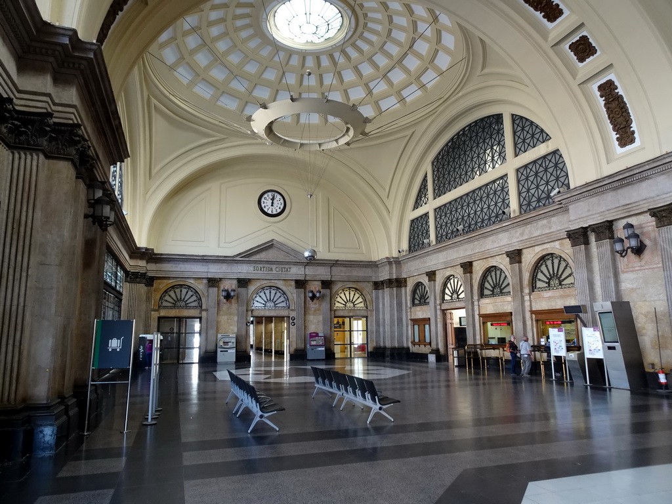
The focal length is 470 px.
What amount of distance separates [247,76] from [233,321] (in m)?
11.2

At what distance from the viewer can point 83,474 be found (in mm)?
4852

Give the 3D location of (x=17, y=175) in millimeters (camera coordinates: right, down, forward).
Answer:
(-4161, -998, 6074)

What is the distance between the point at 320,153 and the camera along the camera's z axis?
22234 mm

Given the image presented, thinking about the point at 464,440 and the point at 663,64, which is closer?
the point at 464,440

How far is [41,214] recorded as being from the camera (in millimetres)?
6207

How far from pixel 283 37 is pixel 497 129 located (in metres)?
8.56

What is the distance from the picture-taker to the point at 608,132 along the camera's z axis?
1255cm

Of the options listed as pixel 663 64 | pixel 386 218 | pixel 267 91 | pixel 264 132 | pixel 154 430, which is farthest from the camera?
pixel 386 218

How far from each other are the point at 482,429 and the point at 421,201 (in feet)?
54.7

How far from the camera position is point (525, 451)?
5473 millimetres

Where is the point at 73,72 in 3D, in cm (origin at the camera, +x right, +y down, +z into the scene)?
(-371, -253, 657)

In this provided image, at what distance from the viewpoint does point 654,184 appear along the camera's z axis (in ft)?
36.7

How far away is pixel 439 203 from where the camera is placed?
20844 millimetres

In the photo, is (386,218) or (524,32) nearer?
(524,32)

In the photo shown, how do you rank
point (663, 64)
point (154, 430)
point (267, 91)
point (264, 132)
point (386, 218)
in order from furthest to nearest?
point (386, 218) → point (267, 91) → point (264, 132) → point (663, 64) → point (154, 430)

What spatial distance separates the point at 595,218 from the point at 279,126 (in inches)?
505

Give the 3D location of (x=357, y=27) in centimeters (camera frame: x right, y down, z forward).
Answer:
(76, -778, 1609)

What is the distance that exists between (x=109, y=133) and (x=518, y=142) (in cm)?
1331

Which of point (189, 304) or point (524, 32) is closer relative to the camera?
point (524, 32)

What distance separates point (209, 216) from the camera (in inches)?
920

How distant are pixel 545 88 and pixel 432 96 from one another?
19.8 feet

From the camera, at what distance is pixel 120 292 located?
738 inches
